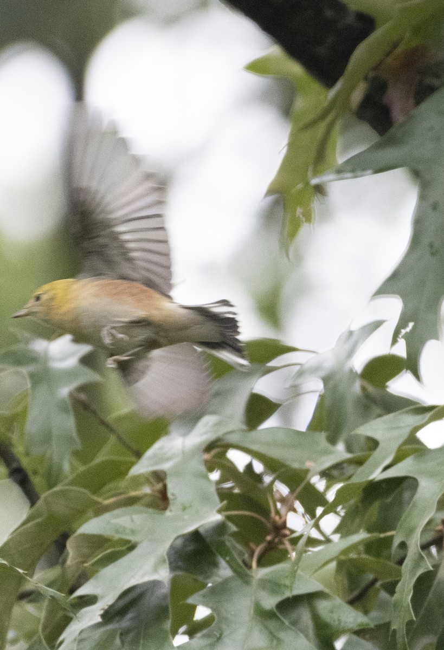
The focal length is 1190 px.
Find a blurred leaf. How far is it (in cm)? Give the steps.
Pixel: (297, 140)
Opposite edges: (288, 54), (291, 240)
Span in the image = √((291 − 288)² + (240 − 54)²) = 186 px
True span ≈ 9.2 cm
Distance = focal length × true span ÷ span in the image = 1190 × 9.2 ÷ 186 = 58.9 cm
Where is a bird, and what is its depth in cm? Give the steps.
Pixel: (130, 279)
Opposite edges: (73, 110), (182, 414)
Span in the image = √((182 − 73)² + (414 − 110)²) = 323 px
True span ≈ 13.6 cm
Distance = focal length × true span ÷ span in the image = 1190 × 13.6 ÷ 323 = 50.1 cm
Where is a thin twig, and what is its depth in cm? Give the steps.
Pixel: (104, 422)
Opposite edges: (71, 390), (140, 457)
Span in the image = √((140 − 71)² + (457 − 390)²) = 96 px
True span ≈ 4.6 cm
Distance = focal length × true span ÷ span in the image = 1190 × 4.6 ÷ 96 = 57.0 cm
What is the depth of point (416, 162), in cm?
46.6
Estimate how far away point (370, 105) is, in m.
0.55
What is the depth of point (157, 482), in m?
0.54
